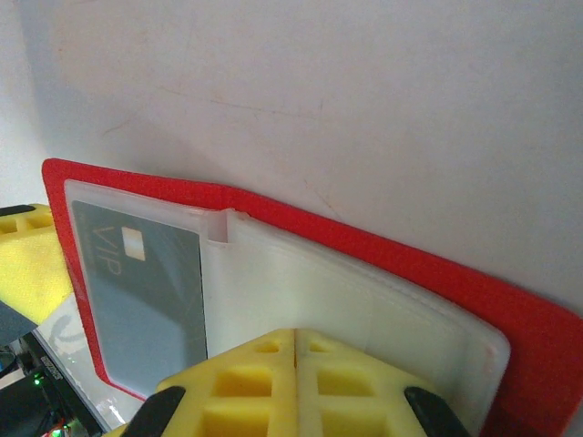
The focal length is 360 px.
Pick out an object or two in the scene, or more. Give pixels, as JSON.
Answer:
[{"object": "clear sleeve", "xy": [346, 300]}]

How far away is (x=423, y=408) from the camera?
0.06 meters

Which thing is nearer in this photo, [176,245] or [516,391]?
[516,391]

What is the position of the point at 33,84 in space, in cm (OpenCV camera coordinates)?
(-13.7, -7.2, 18.9)

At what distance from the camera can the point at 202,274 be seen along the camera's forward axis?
0.11m

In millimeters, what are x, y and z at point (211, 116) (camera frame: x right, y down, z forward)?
(-22, -29, 102)

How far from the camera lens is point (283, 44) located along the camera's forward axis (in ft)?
0.26

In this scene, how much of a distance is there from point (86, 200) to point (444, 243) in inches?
4.33

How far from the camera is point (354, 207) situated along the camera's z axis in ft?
0.26

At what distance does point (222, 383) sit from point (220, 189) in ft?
0.16

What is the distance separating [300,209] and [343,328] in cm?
3.0

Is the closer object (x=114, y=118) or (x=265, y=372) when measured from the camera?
(x=265, y=372)

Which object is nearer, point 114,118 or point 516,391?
point 516,391

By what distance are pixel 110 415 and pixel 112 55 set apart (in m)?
0.29

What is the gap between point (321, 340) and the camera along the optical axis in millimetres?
83

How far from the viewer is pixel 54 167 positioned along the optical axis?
12.9 cm

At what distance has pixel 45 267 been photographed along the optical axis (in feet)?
0.52

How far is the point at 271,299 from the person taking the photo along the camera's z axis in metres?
0.10
